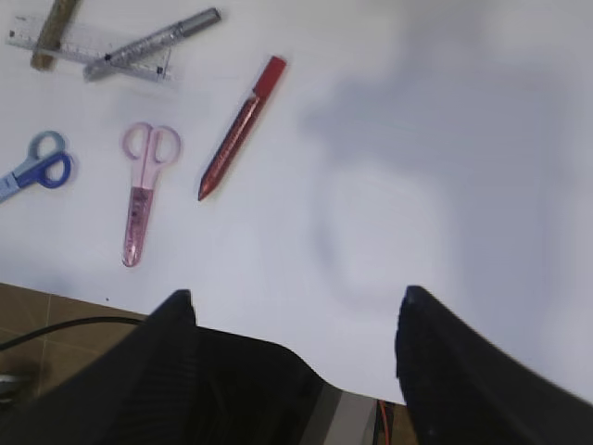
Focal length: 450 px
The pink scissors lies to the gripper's left.
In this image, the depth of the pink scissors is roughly 15.2 in.
